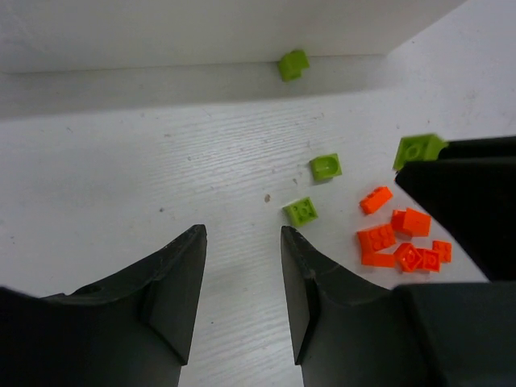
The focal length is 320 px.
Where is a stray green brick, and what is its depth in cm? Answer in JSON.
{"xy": [325, 165], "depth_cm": 22.5}
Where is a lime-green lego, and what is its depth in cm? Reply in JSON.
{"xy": [416, 148], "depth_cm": 14.0}
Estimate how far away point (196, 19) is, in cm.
16.4
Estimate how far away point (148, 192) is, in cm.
19.7
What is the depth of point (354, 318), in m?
0.05
